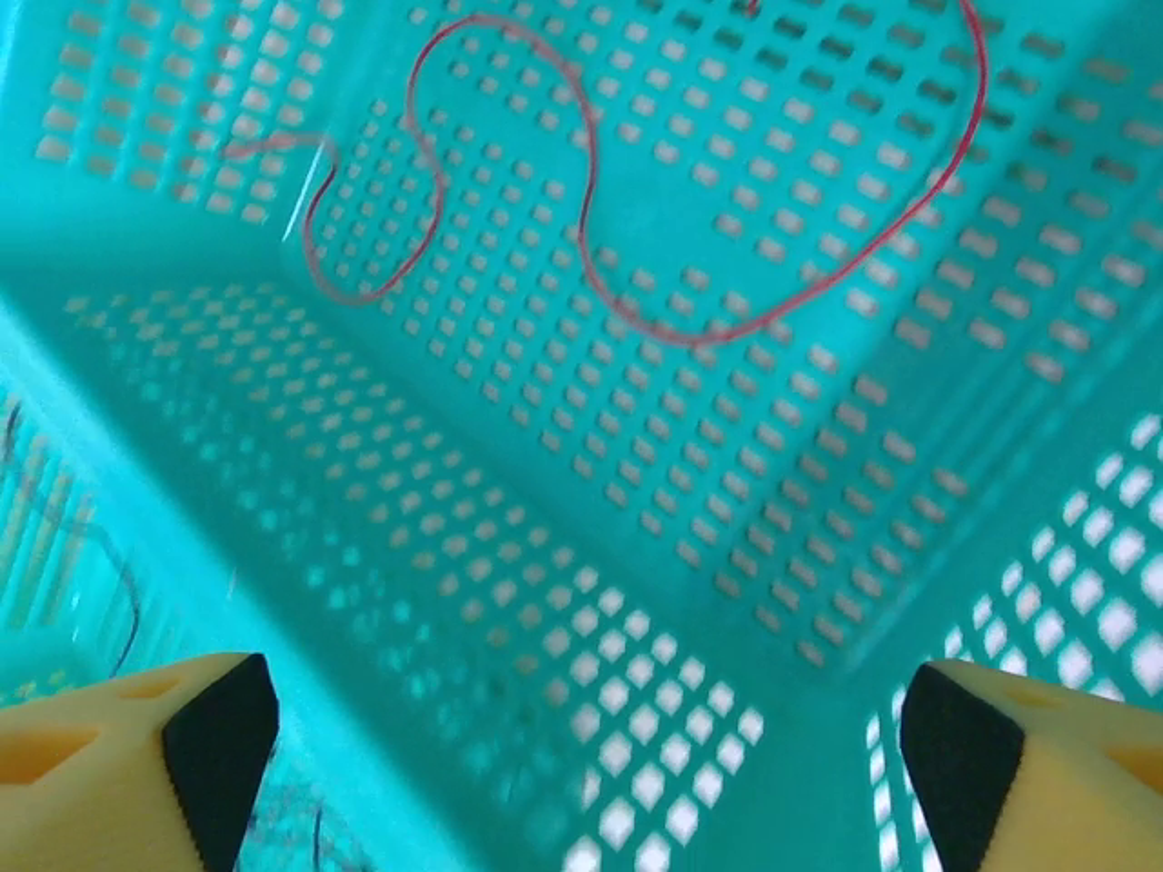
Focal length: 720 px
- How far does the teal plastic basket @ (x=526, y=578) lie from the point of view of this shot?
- About 0.213 m
